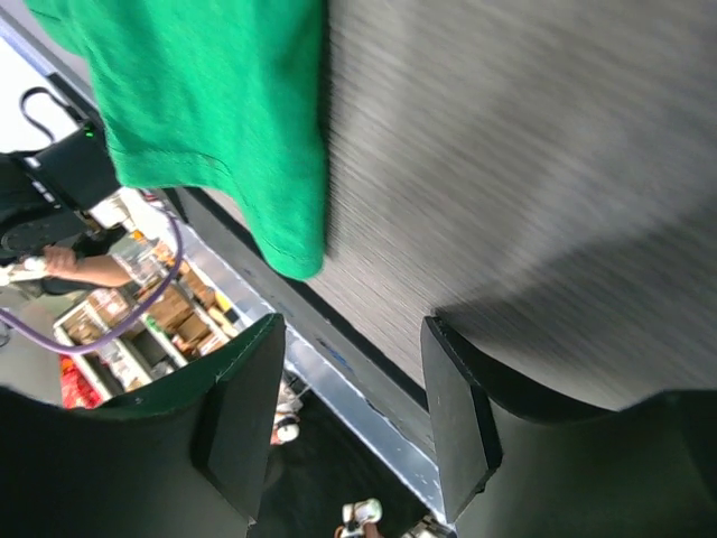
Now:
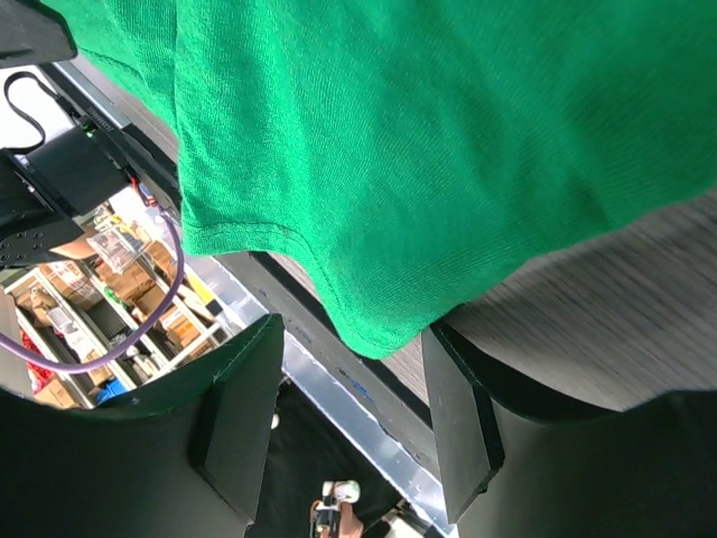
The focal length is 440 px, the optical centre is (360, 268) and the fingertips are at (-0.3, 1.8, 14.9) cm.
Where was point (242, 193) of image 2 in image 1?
[156, 115]
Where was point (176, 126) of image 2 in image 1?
[80, 43]
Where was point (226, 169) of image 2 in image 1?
[133, 86]
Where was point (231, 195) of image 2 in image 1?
[147, 117]
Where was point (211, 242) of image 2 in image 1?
[142, 172]
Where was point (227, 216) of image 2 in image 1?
[151, 143]
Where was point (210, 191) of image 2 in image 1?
[125, 112]
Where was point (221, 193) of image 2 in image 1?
[136, 115]
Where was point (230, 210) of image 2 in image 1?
[151, 135]
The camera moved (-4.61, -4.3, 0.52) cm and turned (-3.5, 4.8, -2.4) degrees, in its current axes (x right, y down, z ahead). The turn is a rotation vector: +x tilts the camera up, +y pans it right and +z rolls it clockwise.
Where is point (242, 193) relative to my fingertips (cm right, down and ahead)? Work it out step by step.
Match in image 1: (156, 115)
Lens distortion: small
With the camera's turn undone = (156, 115) rotated by (3.5, -4.8, 2.4) degrees = (111, 67)
Parallax in x = 111 - 242 = -131 px
Pixels from centre = 111 - 360 = -249 px
Depth = (focal length * move right - pixels from centre * move ahead) / parallax = (440 * (-4.61) - (-249) * 0.52) / (-131) = (-2028.4 - (-129.48)) / (-131) = -1898.92 / (-131) = 14.5 cm
Right of the camera = (x - centre x) * depth / focal length = (242 - 360) * 14.5 / 440 = -3.9 cm
Down from the camera = (y - centre y) * depth / focal length = (193 - 268) * 14.5 / 440 = -2.5 cm
Offset = (right, down, depth) - fingertips = (-3.9, -2.5, 14.5) - (-0.3, 1.8, 14.9) = (-3.6, -4.3, -0.4) cm
Would closing now pinch that exact spot? no
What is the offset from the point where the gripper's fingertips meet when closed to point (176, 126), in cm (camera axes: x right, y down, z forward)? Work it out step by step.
Match in image 1: (80, 43)
Lens distortion: small
With the camera's turn undone = (80, 43) rotated by (3.5, -4.8, 2.4) degrees = (25, -21)
Parallax in x = 25 - 176 = -151 px
Pixels from centre = 25 - 360 = -335 px
Depth = (focal length * move right - pixels from centre * move ahead) / parallax = (440 * (-4.61) - (-335) * 0.52) / (-151) = (-2028.4 - (-174.2)) / (-151) = -1854.2 / (-151) = 12.3 cm
Right of the camera = (x - centre x) * depth / focal length = (176 - 360) * 12.3 / 440 = -5.1 cm
Down from the camera = (y - centre y) * depth / focal length = (126 - 268) * 12.3 / 440 = -4.0 cm
Offset = (right, down, depth) - fingertips = (-5.1, -4.0, 12.3) - (-0.3, 1.8, 14.9) = (-4.8, -5.8, -2.6) cm
Would closing now pinch that exact spot? no
